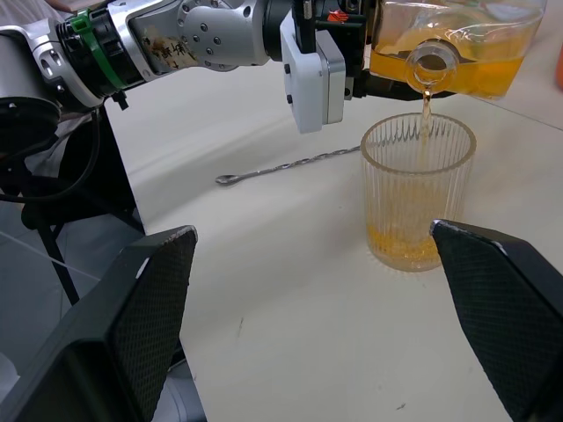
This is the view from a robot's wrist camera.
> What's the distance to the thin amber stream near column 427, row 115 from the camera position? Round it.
~9 inches
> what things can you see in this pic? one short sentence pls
a robot arm, a clear bottle of amber liquid, a ribbed glass, a long twisted metal spoon and two dark gripper fingers.
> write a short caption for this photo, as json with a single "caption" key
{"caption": "a robot arm pours amber liquid from a bottle into a ribbed glass"}
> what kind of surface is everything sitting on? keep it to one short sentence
it's a plain white tabletop with a few small scuff marks.
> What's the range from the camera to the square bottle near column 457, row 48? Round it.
~7 inches
